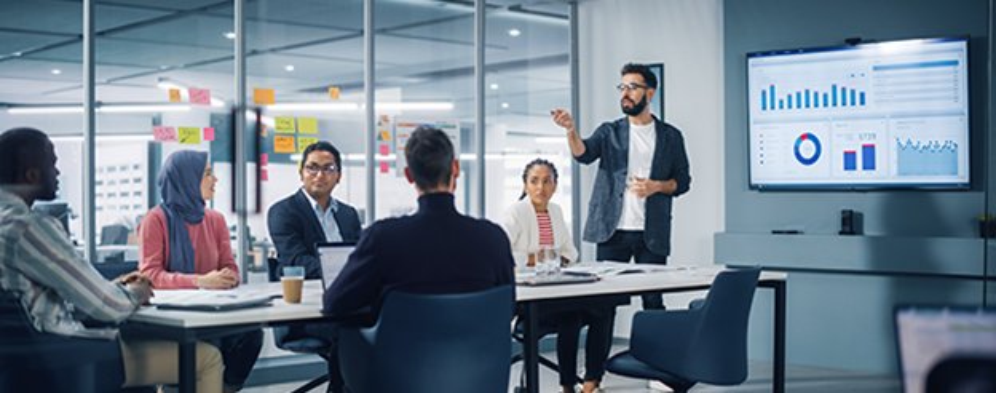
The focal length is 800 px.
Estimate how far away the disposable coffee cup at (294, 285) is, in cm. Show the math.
Edges: (294, 266), (289, 303)
True size ≈ 11.5 cm
Size in pixels = √((294 − 289)² + (303 − 266)²) = 37 px
Distance from the camera = focal length × true size ÷ size in pixels = 800 × 11.5 ÷ 37 = 248.6 cm
